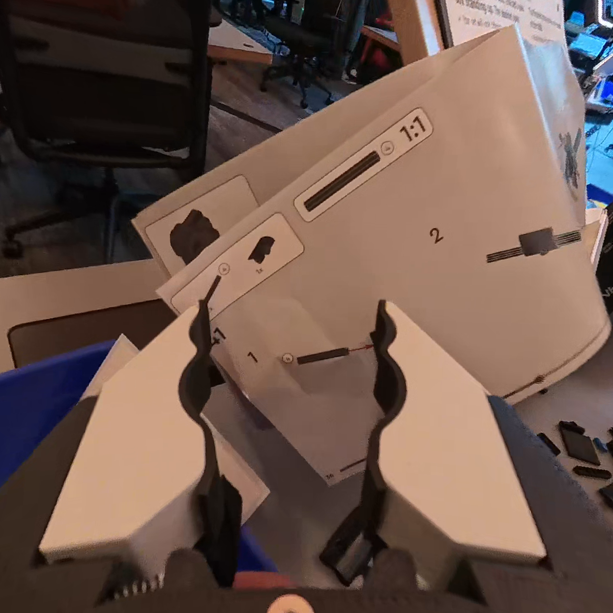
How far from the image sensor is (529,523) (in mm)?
62

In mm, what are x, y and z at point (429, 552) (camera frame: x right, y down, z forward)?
(20, 40, 61)

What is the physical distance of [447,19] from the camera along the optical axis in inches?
6.37

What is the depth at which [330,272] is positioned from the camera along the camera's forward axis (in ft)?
0.497

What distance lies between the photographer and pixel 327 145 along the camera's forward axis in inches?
5.89

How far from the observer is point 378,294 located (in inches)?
6.08

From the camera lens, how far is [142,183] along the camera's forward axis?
1907mm

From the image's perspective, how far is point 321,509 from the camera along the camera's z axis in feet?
0.892

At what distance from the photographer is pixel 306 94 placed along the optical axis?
384.9 cm

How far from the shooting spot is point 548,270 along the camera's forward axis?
0.519 ft

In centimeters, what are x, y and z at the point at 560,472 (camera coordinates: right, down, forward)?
(4.7, 3.1, 7.1)

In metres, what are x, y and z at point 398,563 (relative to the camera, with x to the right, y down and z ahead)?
(0.014, 0.038, 0.055)
